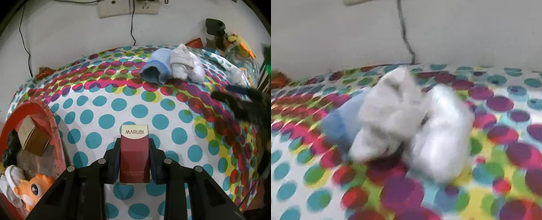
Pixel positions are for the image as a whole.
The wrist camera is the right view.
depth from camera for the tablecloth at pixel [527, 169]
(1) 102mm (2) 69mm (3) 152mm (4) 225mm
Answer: 3
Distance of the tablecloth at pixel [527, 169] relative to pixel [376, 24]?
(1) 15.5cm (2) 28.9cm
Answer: 2
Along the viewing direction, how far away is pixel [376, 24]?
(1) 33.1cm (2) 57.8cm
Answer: 1
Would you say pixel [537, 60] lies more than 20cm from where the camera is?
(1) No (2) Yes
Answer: 2
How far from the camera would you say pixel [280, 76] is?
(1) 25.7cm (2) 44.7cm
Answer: 2
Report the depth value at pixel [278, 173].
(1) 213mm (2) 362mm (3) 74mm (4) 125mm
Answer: 1
